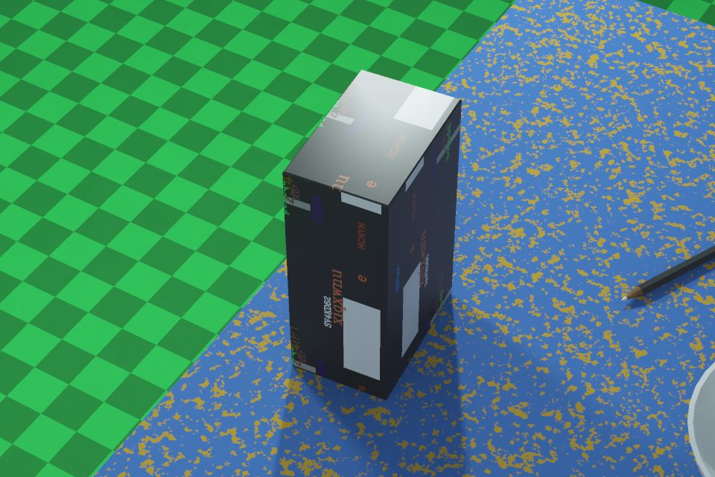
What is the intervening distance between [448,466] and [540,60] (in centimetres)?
37.8

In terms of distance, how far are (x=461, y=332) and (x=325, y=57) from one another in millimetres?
1223

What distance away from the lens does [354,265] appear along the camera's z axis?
2.944 ft

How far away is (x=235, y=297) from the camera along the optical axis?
187.3cm

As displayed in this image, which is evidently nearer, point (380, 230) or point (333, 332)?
point (380, 230)

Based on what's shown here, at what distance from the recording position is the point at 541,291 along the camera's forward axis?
102.9cm

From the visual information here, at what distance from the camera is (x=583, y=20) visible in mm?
1227

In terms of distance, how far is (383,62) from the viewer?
2.177 meters

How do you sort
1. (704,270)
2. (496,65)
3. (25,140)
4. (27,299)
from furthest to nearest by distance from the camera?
1. (25,140)
2. (27,299)
3. (496,65)
4. (704,270)

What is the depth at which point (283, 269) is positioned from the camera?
104.3 cm

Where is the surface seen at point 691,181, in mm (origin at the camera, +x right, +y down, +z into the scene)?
(225, -38, 1100)

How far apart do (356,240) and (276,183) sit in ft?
3.717

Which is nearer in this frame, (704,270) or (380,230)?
(380,230)

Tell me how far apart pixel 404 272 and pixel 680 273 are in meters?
0.212

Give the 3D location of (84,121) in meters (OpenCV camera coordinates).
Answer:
(-0.350, -0.149, 2.094)

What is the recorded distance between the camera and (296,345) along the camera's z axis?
0.969 metres

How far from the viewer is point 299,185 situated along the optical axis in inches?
34.43

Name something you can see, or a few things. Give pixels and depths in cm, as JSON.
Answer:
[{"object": "box", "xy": [371, 231], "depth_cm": 87.3}]
